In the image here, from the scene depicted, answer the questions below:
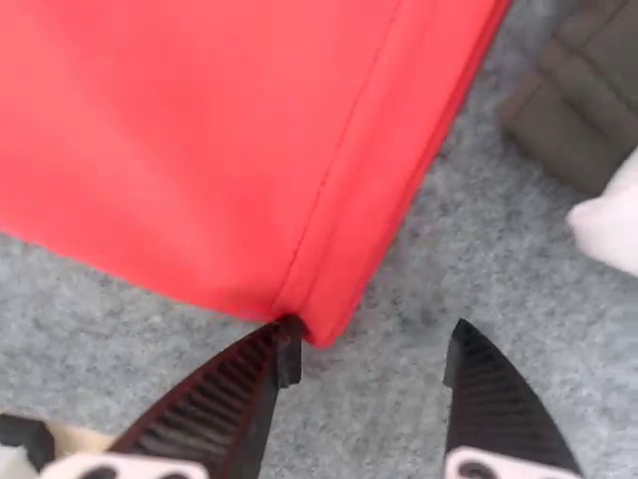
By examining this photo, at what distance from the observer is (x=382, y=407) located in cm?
13.8

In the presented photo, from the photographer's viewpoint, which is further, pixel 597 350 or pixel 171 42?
pixel 597 350

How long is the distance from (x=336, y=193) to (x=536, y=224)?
52mm

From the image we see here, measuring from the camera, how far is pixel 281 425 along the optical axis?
0.140 meters

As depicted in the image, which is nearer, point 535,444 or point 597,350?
point 535,444

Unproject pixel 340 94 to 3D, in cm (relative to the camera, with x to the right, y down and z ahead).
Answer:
(0.3, -3.3, 10.1)

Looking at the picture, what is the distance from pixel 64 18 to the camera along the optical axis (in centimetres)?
9.9

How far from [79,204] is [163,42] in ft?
0.149

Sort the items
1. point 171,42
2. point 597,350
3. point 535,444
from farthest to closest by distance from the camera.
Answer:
point 597,350, point 171,42, point 535,444

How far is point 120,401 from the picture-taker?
0.137 meters

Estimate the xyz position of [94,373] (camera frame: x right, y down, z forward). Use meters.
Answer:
(-0.069, 0.039, 0.133)

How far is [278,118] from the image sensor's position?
0.101 meters

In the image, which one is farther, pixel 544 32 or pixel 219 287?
pixel 219 287

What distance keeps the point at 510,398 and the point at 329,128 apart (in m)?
0.069

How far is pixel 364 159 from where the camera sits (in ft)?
0.337

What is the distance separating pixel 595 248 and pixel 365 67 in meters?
0.062

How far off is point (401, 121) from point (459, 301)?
0.174ft

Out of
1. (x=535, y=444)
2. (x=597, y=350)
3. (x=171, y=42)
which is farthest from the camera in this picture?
(x=597, y=350)

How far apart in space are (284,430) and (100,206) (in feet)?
0.280

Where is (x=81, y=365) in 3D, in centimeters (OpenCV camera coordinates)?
(-7.2, 3.7, 13.2)

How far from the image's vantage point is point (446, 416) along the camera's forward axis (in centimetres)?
13.9

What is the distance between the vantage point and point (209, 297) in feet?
0.395

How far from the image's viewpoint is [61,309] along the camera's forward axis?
0.409ft
